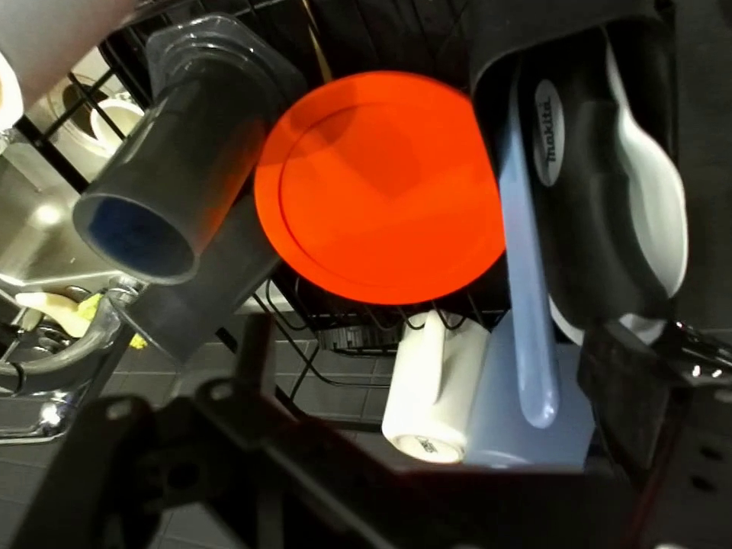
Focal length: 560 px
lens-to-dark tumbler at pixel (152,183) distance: 10 in
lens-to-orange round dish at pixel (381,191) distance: 14 in
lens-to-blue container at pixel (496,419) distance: 15 in
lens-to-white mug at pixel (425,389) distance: 17 in
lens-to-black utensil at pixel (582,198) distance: 8 in
